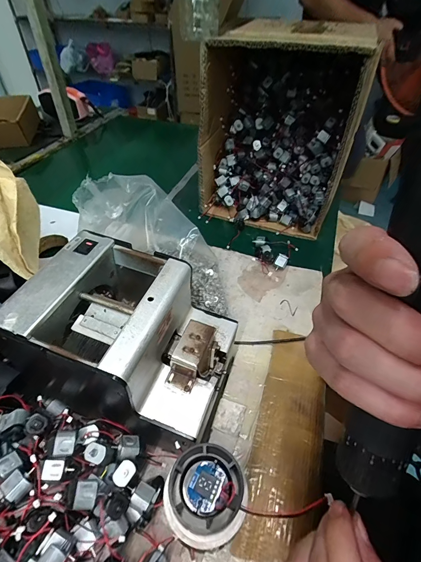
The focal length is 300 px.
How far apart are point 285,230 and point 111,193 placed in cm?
34.5

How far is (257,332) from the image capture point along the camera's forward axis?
405mm

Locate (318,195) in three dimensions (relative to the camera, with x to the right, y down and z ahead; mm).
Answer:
(193, -153, 534)

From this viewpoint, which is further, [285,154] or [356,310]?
[285,154]

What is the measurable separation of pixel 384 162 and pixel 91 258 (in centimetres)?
191.6

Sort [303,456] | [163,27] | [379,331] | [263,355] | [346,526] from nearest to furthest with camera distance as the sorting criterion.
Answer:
[379,331] → [346,526] → [303,456] → [263,355] → [163,27]

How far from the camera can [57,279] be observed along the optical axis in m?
0.26

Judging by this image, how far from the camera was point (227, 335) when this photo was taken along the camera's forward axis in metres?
0.31

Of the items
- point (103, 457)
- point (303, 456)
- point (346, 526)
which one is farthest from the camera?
point (303, 456)

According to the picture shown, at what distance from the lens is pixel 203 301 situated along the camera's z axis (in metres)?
0.37

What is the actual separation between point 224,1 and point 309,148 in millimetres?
2099

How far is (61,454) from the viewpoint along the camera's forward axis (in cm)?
24.9

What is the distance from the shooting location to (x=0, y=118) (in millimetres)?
887

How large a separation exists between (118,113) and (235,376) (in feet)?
3.41

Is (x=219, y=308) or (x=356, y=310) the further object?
(x=219, y=308)

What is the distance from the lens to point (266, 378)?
1.178 feet

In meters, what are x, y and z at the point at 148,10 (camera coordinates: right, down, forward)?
(-0.438, -1.925, 2.122)

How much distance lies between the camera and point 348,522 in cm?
17.0

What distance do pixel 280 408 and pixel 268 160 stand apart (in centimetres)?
44.3

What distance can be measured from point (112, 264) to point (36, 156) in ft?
2.21

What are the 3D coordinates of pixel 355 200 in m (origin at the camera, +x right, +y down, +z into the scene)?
(0.919, -0.508, 1.887)

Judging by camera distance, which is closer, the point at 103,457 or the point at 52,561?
the point at 52,561

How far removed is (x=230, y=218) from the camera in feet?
1.87
